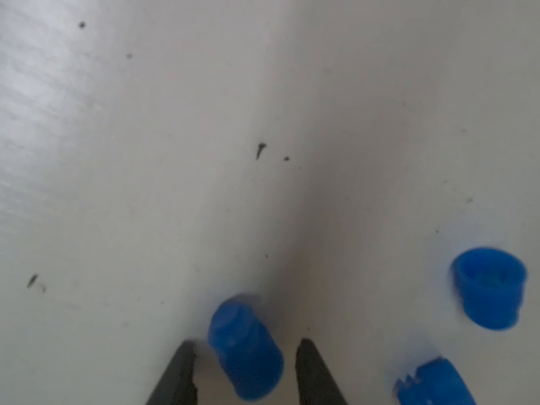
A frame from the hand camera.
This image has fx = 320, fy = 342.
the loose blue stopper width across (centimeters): 1.6
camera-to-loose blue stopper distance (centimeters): 8.4
